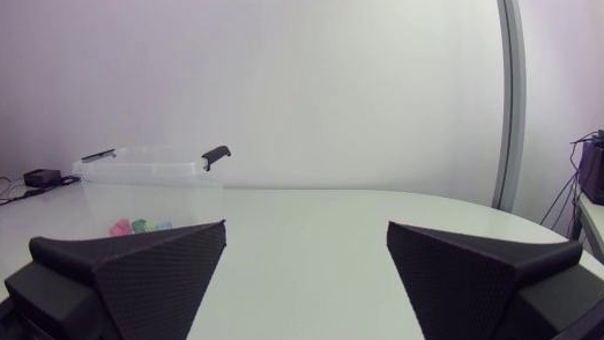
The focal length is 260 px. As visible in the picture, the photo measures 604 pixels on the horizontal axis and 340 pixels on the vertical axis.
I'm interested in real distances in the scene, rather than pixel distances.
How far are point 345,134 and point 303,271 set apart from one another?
48.9cm

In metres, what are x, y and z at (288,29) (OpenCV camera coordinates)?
(-0.044, -0.419, 0.707)

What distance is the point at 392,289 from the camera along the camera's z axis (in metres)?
0.336

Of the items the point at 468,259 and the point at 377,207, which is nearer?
the point at 468,259

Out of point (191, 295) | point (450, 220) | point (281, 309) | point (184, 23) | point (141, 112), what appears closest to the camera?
point (191, 295)

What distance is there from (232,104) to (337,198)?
0.420 m

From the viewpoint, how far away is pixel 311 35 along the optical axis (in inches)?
27.95

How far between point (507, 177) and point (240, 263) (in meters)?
0.690

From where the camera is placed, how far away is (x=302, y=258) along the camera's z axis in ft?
1.414

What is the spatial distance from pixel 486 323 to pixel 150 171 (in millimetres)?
393

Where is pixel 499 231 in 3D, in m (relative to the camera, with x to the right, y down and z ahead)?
(0.437, 0.143, 0.453)

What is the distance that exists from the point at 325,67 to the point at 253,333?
0.695 m

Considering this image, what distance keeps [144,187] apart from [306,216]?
36.4 cm

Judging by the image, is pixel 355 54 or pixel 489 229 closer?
pixel 489 229

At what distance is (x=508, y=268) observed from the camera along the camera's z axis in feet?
0.144

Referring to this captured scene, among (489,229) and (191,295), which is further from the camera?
(489,229)

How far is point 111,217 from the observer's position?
38.2cm

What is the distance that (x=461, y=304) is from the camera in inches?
2.35

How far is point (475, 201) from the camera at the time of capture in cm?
82.6

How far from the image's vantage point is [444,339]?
0.065 meters

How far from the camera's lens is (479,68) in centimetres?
70.7

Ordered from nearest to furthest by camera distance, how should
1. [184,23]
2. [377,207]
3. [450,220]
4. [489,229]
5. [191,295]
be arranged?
[191,295] → [489,229] → [450,220] → [377,207] → [184,23]

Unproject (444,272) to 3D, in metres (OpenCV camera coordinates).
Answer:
(0.045, 0.033, 0.071)
